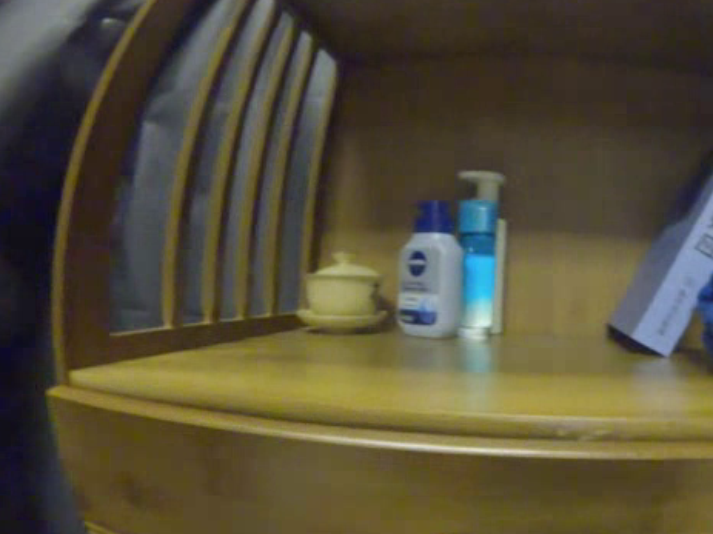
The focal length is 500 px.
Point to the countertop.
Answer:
(485, 380)

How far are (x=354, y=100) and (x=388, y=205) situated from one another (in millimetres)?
164

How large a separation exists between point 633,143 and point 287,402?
476 millimetres

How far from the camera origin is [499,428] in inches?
6.62

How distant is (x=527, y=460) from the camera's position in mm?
151

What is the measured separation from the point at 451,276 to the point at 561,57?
32.8cm

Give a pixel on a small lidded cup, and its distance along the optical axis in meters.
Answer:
(344, 290), 0.466 meters

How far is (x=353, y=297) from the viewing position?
0.468 m

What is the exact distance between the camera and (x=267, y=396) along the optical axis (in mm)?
216

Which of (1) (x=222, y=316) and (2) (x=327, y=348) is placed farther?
(1) (x=222, y=316)

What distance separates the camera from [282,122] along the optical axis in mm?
481

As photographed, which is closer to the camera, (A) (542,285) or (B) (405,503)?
(B) (405,503)

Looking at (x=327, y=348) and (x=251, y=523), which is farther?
(x=327, y=348)

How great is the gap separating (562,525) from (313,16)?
21.32 inches

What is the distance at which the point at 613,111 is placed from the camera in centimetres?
49.1

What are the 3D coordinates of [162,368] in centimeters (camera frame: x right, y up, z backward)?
(-12.5, -6.0, -29.0)

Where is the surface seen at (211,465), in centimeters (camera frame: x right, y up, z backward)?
(-6.9, -8.7, -19.5)

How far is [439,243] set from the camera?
439 millimetres

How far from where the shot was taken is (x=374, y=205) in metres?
0.567
